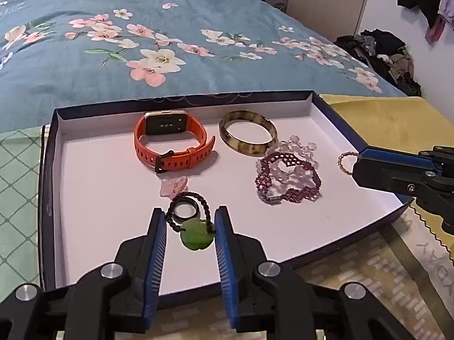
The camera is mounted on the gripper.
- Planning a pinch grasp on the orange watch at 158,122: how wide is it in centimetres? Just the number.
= 6.8
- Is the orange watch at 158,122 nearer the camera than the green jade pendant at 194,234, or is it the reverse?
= green jade pendant
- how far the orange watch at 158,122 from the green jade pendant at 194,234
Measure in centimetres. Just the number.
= 15.6
